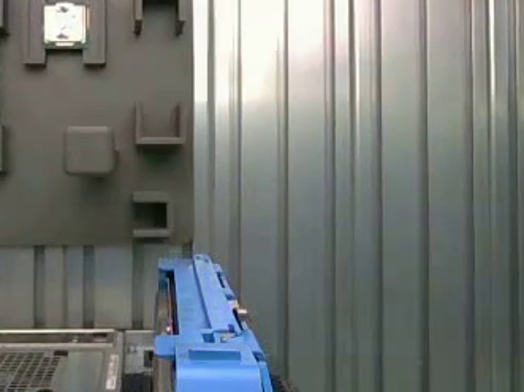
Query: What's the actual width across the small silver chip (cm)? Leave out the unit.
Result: 3.3
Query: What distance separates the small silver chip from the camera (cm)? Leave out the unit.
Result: 49.0
